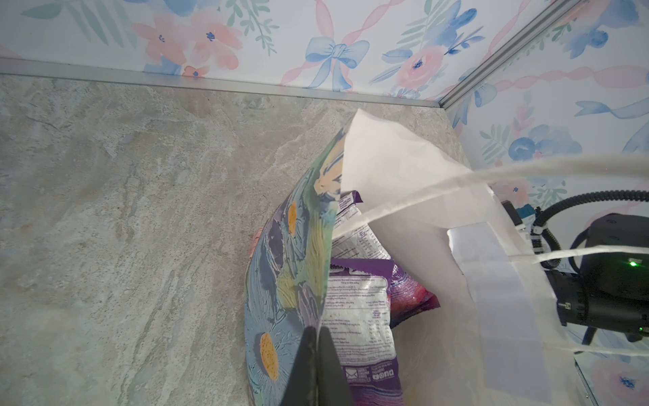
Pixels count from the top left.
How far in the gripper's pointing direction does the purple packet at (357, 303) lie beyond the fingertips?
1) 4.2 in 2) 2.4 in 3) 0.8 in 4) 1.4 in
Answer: 2
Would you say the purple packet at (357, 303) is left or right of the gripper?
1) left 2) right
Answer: 2
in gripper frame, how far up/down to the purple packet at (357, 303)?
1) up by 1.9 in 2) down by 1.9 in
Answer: 2
